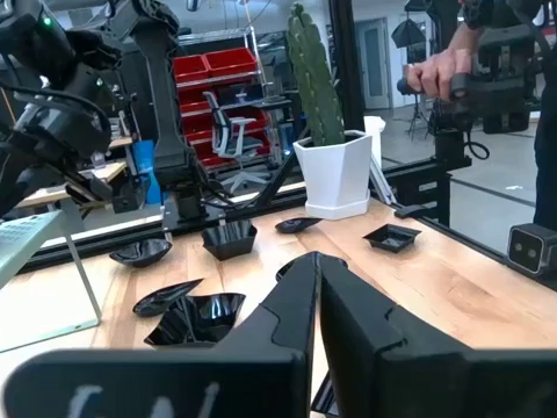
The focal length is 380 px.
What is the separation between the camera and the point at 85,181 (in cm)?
43.9

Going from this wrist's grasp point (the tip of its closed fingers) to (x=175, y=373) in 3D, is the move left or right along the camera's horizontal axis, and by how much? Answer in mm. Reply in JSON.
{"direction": "left", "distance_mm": 21}

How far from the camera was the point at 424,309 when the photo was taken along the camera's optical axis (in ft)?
1.318

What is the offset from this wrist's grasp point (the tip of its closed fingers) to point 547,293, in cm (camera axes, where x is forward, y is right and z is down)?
(28.0, 27.3, 6.9)

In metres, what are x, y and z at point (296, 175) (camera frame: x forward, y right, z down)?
(0.831, 0.040, -0.073)

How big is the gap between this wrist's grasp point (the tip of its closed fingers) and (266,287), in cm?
40.1

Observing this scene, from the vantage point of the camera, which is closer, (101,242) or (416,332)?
(416,332)

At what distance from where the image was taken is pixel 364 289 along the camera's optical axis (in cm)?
8.1

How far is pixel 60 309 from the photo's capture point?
53.4 cm

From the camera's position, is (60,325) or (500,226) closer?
(60,325)

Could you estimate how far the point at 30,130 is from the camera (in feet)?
1.272

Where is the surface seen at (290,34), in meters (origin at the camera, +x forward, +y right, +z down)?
(0.652, 0.022, -0.303)

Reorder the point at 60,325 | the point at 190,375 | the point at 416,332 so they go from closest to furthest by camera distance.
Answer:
the point at 190,375 < the point at 416,332 < the point at 60,325

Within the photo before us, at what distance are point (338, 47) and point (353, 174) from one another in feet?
0.840

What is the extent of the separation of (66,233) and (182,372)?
0.470m

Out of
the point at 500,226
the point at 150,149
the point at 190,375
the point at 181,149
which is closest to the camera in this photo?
the point at 190,375

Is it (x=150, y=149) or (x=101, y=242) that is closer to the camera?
(x=101, y=242)

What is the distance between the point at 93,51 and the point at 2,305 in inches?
16.23

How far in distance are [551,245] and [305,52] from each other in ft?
1.527

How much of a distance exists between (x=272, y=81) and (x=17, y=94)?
3.654 metres

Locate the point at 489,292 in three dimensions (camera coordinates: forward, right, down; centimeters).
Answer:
(40.9, 23.4, 9.2)

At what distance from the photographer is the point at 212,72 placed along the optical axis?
12.167 ft

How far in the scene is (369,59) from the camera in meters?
4.182

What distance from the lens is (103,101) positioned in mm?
461

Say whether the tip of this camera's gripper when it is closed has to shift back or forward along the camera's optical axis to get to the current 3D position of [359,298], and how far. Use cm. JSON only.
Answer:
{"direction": "back", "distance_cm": 3.2}

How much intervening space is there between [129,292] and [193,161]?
27.3cm

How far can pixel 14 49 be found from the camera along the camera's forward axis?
1.242 feet
